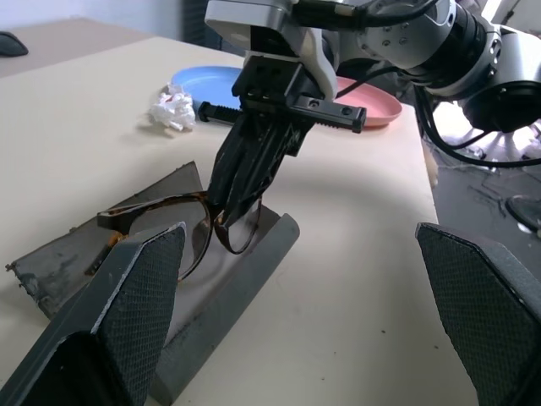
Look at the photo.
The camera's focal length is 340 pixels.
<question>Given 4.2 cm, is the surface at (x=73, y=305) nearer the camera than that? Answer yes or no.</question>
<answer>no</answer>
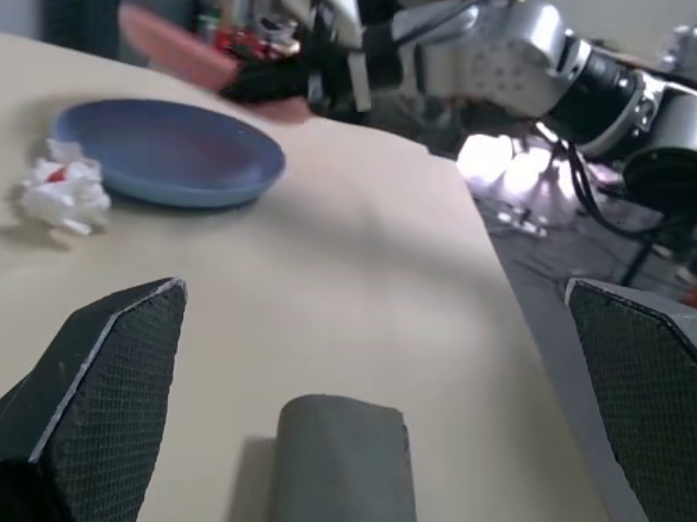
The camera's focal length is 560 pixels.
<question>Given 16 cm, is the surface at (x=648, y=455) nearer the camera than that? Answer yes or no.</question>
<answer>yes</answer>
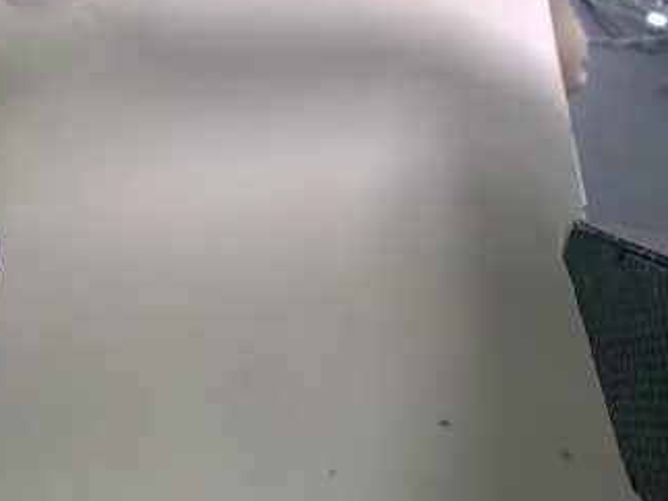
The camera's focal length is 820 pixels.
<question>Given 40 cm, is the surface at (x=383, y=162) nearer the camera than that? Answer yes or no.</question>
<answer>yes</answer>
